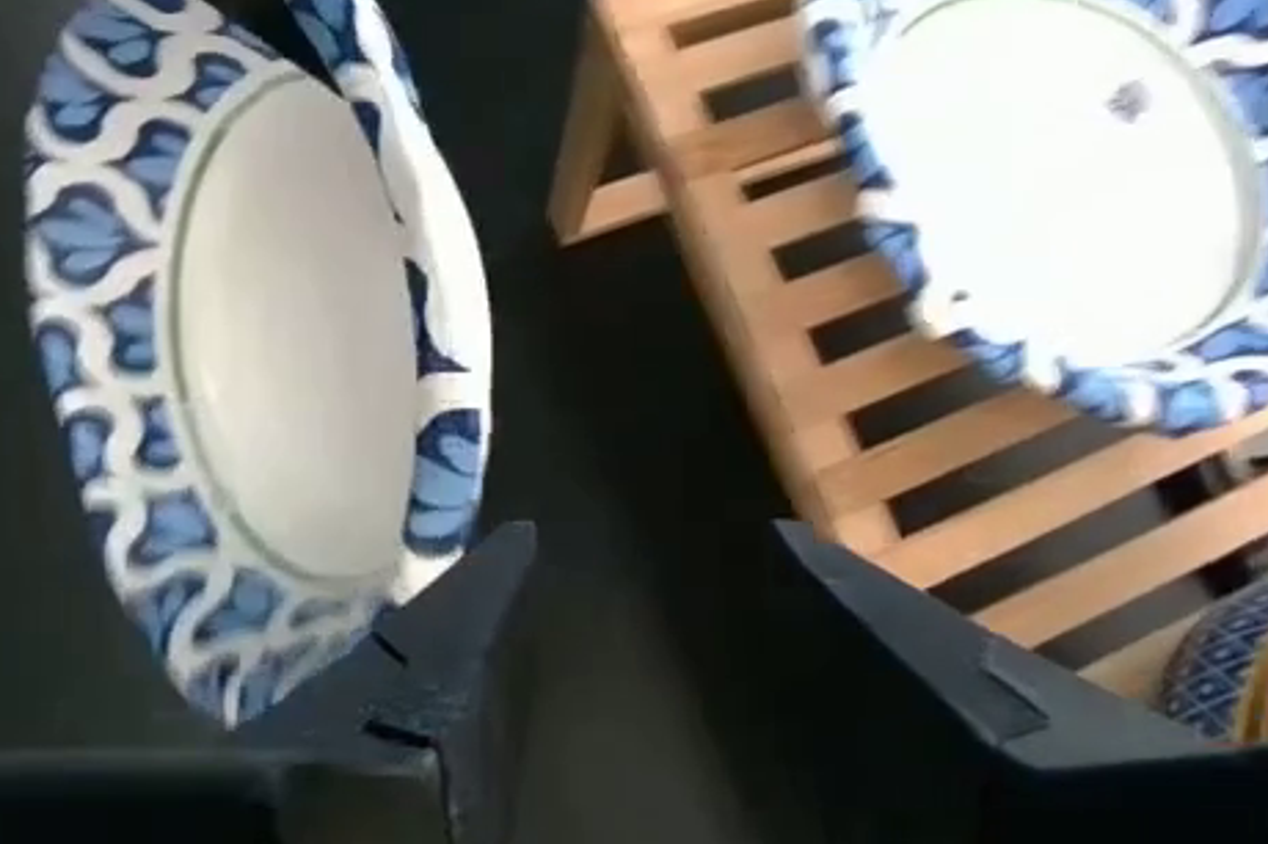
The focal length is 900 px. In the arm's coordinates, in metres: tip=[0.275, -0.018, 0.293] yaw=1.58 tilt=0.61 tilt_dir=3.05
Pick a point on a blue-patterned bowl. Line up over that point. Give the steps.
Blue-patterned bowl: at (1117, 95)
Going straight down, the gripper lands at: (569, 621)
Gap right in the image ≈ 0.171 m
Gap up in the image ≈ 0.163 m
Image right, in the arm's axes = (cos(yaw), sin(yaw)) = (cos(1.58), sin(1.58)) = (-0.009, 1.000)
Image up, in the arm's axes = (-sin(yaw), cos(yaw)) = (-1.000, -0.009)
Move = gap right × image right + gap up × image up = 0.171 × (-0.009, 1.000) + 0.163 × (-1.000, -0.009) = (-0.165, 0.170) m
Target = tip + move = (0.275, -0.018) + (-0.165, 0.170) = (0.110, 0.152) m
Distance to move = √((-0.165)² + 0.170²) = 0.237 m
Lined up to begin with (within 0.02 m)? 0.237 ≥ 0.02, so no
